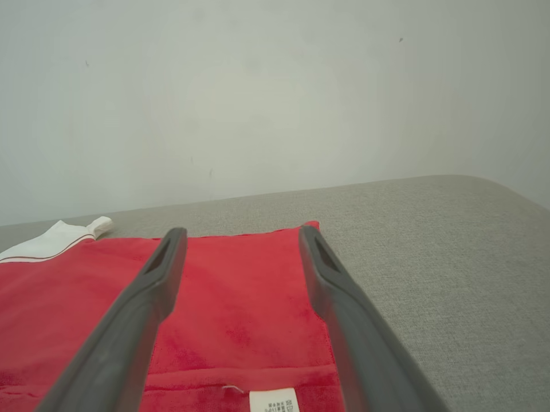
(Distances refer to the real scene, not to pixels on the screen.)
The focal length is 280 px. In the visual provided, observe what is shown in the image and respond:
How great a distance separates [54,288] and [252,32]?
49.4cm

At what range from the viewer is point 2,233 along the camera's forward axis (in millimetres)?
424

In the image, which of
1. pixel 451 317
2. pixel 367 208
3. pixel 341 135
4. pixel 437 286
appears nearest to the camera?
pixel 451 317

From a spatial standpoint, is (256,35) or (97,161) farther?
(97,161)

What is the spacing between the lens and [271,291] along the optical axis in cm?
23.8

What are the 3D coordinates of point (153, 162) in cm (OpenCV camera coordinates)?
(-26.0, -9.3, 58.6)

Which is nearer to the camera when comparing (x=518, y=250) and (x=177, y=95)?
(x=518, y=250)

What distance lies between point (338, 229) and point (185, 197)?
1.325ft

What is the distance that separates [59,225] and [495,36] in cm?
80.1

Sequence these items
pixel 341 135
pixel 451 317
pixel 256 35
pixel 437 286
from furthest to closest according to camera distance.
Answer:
1. pixel 341 135
2. pixel 256 35
3. pixel 437 286
4. pixel 451 317

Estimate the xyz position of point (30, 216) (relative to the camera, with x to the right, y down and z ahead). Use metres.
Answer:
(-0.594, 0.023, 0.623)

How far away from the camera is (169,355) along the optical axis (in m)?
0.19

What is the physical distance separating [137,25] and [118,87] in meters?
0.11

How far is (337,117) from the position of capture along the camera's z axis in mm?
564

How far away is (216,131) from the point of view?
567mm

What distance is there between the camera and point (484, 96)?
55.7cm

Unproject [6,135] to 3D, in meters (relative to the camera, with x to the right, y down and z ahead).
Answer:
(-0.577, -0.154, 0.552)

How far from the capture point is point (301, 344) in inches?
7.42

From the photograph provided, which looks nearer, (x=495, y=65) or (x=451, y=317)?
(x=451, y=317)

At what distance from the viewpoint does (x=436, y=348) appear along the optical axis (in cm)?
18.7

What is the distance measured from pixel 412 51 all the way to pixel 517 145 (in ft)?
0.97

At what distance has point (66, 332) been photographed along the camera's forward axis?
212mm

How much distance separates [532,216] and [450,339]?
240 mm
